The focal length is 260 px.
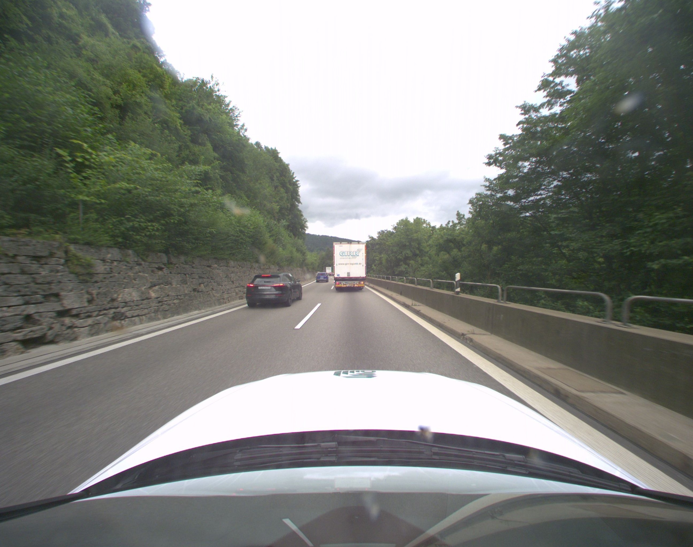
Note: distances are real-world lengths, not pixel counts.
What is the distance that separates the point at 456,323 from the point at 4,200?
1052 cm

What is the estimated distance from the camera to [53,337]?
17.5 ft

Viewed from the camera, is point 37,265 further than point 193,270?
No

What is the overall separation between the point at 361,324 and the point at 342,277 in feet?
39.8

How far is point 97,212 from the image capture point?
7365 mm

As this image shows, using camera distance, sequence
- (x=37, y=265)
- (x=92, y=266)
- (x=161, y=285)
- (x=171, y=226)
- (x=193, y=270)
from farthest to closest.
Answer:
(x=193, y=270)
(x=171, y=226)
(x=161, y=285)
(x=92, y=266)
(x=37, y=265)

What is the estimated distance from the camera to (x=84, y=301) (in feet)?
20.2

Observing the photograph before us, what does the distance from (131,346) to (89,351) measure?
727mm

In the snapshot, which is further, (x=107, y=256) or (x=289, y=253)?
(x=289, y=253)

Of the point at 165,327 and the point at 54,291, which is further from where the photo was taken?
the point at 165,327

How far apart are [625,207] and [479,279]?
32.9ft

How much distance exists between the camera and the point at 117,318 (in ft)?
22.7

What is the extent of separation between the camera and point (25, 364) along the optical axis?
14.8 ft

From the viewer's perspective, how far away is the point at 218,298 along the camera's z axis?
12264mm

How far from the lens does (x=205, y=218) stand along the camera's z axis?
12.3 m

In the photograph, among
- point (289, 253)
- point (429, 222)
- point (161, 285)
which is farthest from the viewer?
point (429, 222)

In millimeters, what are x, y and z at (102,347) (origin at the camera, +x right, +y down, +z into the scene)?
(-5303, 1592, 5518)

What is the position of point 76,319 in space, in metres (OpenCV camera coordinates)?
(-6.32, 1.07, 5.96)

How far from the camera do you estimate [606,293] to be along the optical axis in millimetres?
9128

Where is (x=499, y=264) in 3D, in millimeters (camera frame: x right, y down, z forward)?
(8429, -405, 14744)

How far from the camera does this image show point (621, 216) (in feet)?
31.0

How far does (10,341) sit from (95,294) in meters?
1.93

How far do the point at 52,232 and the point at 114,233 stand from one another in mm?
1420
